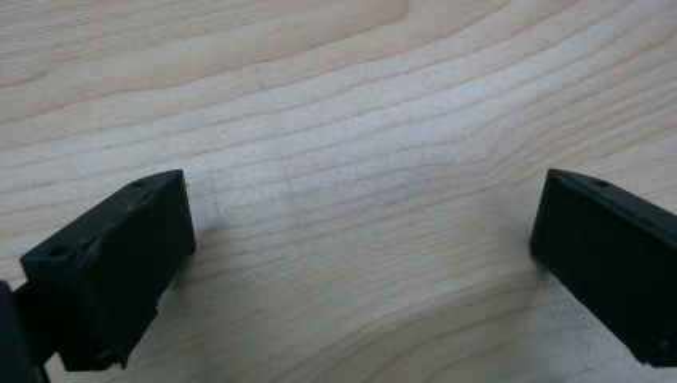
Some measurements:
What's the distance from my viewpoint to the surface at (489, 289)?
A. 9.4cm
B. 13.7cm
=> A
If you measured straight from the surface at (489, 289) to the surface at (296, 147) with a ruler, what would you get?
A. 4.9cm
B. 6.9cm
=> B
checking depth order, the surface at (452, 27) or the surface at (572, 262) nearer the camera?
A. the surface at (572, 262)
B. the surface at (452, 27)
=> A
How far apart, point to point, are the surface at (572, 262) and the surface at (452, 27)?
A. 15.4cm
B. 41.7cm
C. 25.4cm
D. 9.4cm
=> D
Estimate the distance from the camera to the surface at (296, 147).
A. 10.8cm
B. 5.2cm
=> A
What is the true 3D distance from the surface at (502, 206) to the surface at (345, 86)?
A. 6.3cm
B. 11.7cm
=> A
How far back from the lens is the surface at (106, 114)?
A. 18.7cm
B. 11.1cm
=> B
